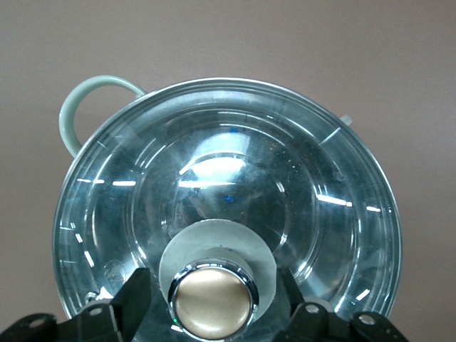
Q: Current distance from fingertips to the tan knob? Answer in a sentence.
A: The distance from the fingertips to the tan knob is 3 centimeters.
